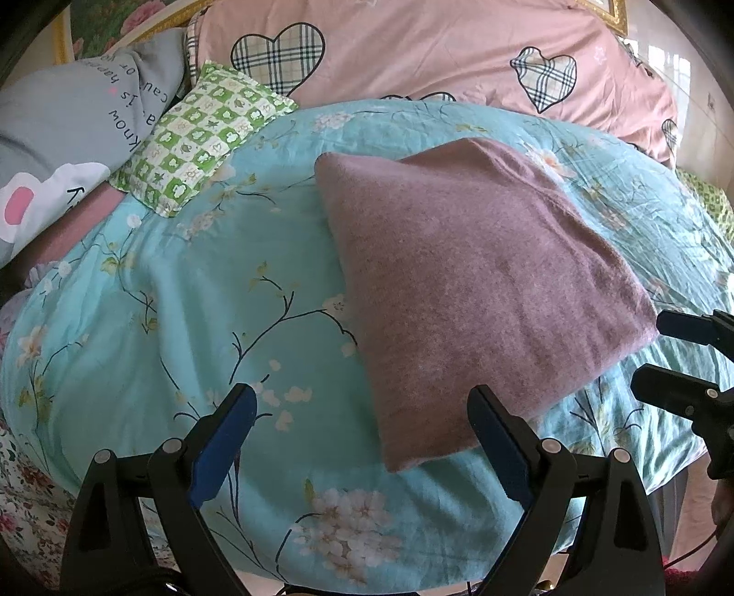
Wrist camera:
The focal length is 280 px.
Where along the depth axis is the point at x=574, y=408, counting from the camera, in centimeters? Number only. 14.6
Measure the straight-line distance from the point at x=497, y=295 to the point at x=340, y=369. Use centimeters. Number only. 10.8
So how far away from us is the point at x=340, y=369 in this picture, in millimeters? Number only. 182
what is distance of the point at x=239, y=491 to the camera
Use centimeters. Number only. 13.9
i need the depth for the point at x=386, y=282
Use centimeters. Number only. 16.8
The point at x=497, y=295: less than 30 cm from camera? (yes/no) Yes.
